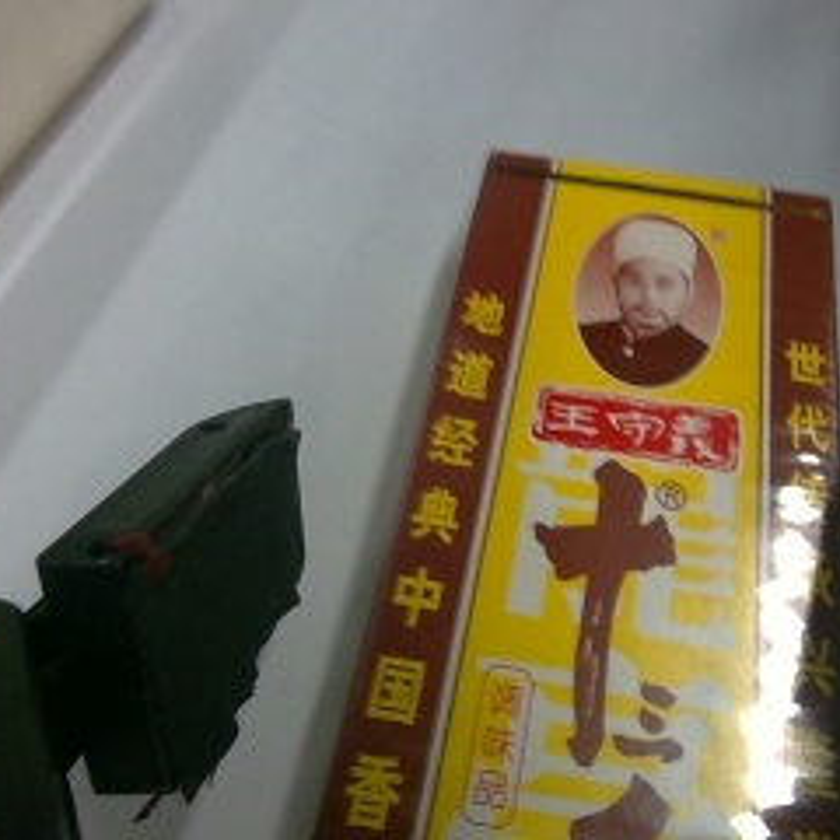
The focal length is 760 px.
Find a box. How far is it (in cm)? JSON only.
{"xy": [600, 694], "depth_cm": 8.7}
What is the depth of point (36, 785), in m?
0.048
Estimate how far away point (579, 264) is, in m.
0.118
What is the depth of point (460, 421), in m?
0.103
